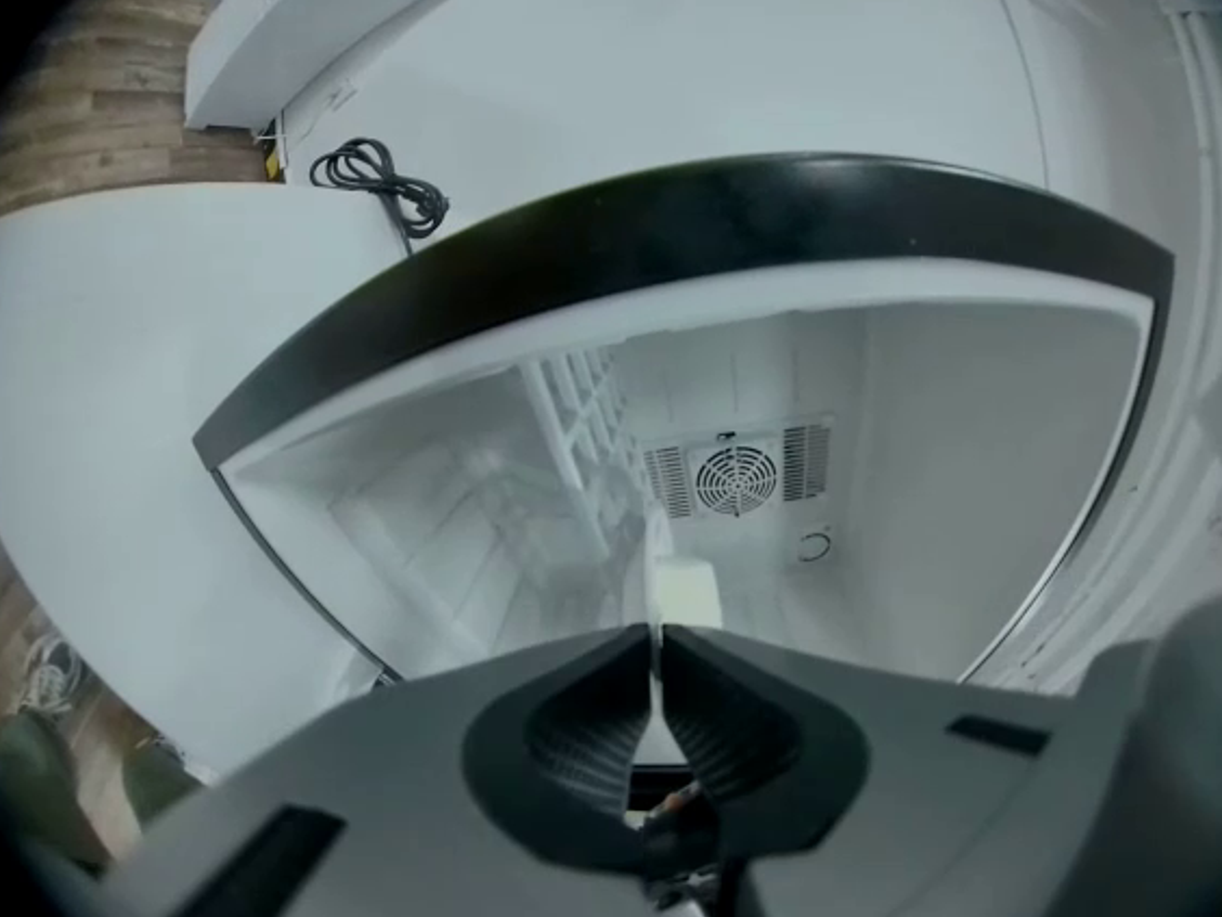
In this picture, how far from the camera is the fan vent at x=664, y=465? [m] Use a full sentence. The fan vent at x=664, y=465 has a depth from the camera of 0.319 m.
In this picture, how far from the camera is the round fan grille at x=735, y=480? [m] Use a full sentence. The round fan grille at x=735, y=480 has a depth from the camera of 0.313 m.
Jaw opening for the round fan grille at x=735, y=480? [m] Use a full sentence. The true width of the round fan grille at x=735, y=480 is 0.081 m.
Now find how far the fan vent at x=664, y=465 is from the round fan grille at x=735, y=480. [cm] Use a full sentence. distance from the round fan grille at x=735, y=480 to the fan vent at x=664, y=465 is roughly 7.1 cm
